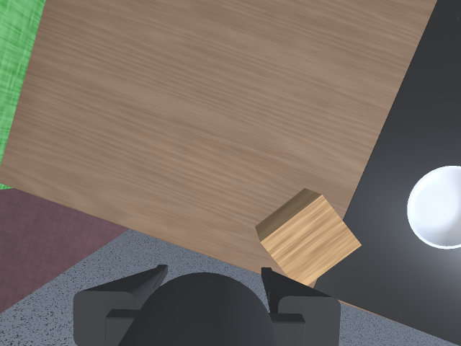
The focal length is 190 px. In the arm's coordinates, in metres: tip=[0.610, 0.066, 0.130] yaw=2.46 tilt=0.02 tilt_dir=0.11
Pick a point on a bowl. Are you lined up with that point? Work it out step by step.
Bowl: pixel (437, 207)
Where the gripper would land: (221, 229)
Error right in the picture ≈ 0.248 m
Error up in the picture ≈ 0.035 m
Picture right, in the arm's axes = (cos(yaw), sin(yaw)) = (cos(2.46), sin(2.46)) = (-0.777, 0.630)
Picture up, in the arm's axes = (-sin(yaw), cos(yaw)) = (-0.630, -0.777)
Move = error right · picture right + error up · picture up = 0.248 · (-0.777, 0.630) + 0.035 · (-0.630, -0.777) = (-0.215, 0.129) m
Target = tip + move = (0.610, 0.066) + (-0.215, 0.129) = (0.395, 0.195) m
Length of the move = √((-0.215)² + 0.129²) = 0.251 m
Lined up (within 0.02 m)? 0.251 ≥ 0.02, so no
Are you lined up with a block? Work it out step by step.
Block: pixel (306, 236)
Where the gripper would land: (221, 229)
Error right in the picture ≈ 0.084 m
Error up in the picture ≈ 0.012 m (measured in the arm's xy plane; from this camera angle, the point appears below the landing spot)
Picture right, in the arm's axes = (cos(yaw), sin(yaw)) = (cos(2.46), sin(2.46)) = (-0.777, 0.630)
Picture up, in the arm's axes = (-sin(yaw), cos(yaw)) = (-0.630, -0.777)
Move = error right · picture right + error up · picture up = 0.084 · (-0.777, 0.630) + 0.012 · (-0.630, -0.777) = (-0.073, 0.044) m
Target = tip + move = (0.610, 0.066) + (-0.073, 0.044) = (0.537, 0.110) m
Length of the move = √((-0.073)² + 0.044²) = 0.085 m
Lined up (within 0.02 m)? 0.085 ≥ 0.02, so no
